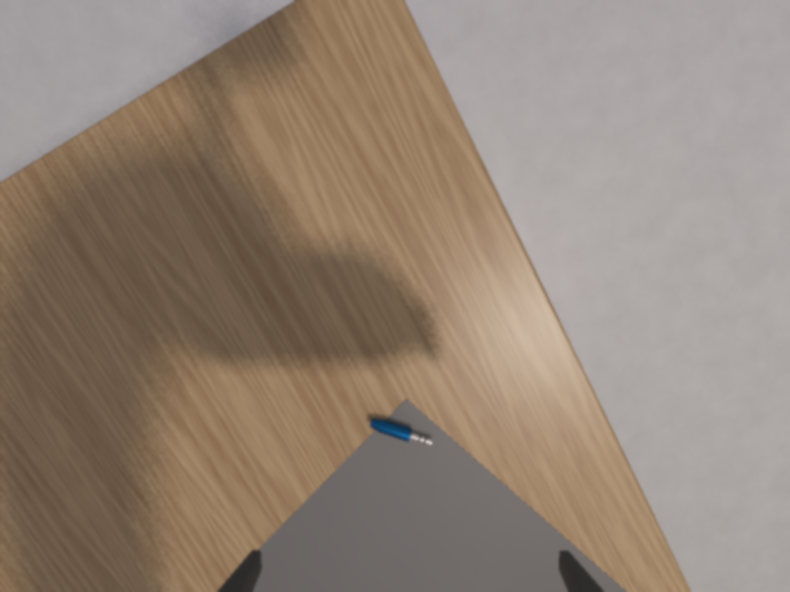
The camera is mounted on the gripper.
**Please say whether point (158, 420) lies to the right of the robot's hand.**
No

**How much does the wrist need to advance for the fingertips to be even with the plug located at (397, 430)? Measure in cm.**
11.7 cm

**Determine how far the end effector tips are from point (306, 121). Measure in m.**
0.211 m

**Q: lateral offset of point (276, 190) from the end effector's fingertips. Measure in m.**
Left by 0.072 m

